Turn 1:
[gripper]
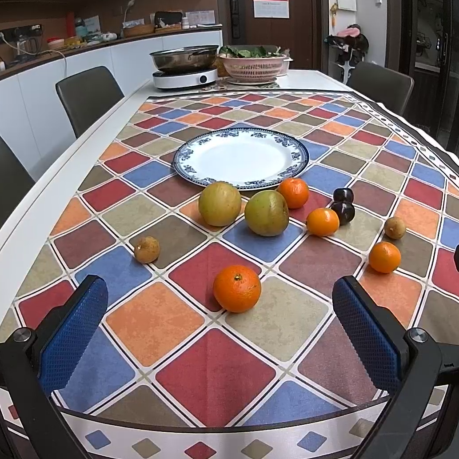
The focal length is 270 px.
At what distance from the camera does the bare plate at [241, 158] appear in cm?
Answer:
44.3 centimeters.
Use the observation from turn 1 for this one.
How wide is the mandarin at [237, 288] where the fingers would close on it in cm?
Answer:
4.0 centimeters.
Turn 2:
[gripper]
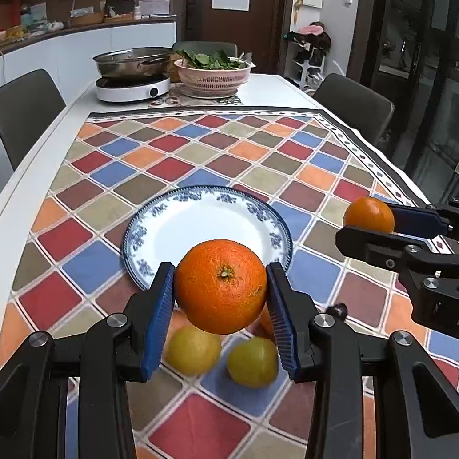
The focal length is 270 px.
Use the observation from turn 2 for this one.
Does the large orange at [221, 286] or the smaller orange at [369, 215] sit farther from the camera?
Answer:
The smaller orange.
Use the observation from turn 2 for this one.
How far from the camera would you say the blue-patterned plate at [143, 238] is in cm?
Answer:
34.5 centimeters.
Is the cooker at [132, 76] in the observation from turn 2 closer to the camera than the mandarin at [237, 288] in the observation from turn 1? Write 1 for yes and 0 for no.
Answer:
0
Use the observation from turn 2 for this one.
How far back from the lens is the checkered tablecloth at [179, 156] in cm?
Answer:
52.8 centimeters.
